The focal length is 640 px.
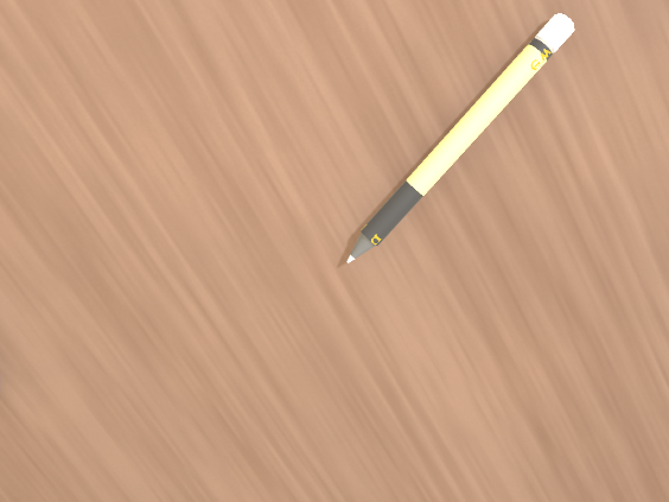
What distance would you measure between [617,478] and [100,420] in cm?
20.0

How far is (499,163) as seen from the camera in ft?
0.70

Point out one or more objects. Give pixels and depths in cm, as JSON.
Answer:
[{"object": "pen", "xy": [464, 133], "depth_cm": 20.3}]

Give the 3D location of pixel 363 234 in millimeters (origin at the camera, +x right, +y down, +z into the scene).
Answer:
(10, -5, 211)

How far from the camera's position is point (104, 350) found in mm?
225

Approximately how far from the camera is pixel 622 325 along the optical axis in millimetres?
233

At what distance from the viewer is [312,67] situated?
0.664ft

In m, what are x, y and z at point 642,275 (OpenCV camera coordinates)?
(0.108, 0.009, 0.228)

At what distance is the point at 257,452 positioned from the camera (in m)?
0.24

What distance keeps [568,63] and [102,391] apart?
0.20 metres

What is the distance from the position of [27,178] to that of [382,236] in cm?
11.8

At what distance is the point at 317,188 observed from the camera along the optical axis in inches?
8.38

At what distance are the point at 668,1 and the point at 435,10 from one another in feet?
0.24

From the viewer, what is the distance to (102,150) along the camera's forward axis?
0.674 feet

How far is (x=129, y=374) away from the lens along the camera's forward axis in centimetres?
22.8
